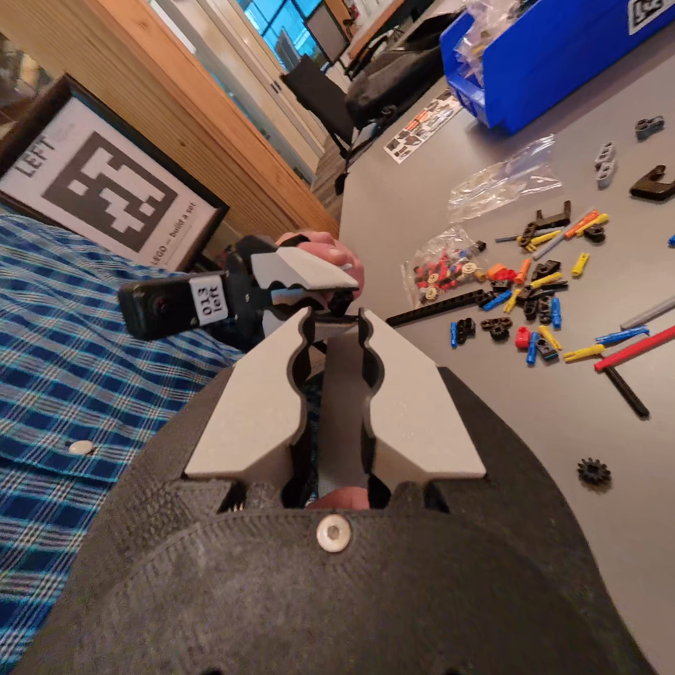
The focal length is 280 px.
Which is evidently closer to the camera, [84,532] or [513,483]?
[513,483]

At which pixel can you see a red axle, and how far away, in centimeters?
(640, 347), 16.3 centimeters

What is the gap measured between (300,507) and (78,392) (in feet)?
0.616

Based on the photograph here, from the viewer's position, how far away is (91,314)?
0.804 ft

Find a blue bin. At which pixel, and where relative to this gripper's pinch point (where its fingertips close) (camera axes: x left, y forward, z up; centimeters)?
(548, 62), offset (-22.1, 14.5, 27.4)

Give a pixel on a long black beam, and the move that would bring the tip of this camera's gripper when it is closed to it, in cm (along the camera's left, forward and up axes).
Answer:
[438,307], offset (-9.8, 12.3, 1.4)

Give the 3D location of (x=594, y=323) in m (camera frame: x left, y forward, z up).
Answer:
(-0.171, 0.188, 0.009)

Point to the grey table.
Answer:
[511, 419]

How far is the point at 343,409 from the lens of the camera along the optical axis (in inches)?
11.76

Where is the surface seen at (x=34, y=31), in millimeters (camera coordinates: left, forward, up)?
(524, 490, 530)

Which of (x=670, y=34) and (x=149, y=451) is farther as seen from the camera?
(x=670, y=34)

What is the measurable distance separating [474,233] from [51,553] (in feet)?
1.337

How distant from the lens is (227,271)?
0.819 ft

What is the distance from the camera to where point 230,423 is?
73 mm

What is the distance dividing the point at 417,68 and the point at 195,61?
490mm

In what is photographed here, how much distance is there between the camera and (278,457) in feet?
0.219

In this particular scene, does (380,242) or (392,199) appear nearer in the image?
(380,242)

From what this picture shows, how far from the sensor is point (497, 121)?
1.109ft

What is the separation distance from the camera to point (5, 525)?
14.7cm

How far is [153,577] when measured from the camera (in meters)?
0.044

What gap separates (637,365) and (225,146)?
744 mm

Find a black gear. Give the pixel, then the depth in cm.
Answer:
(594, 475), 14.5 cm
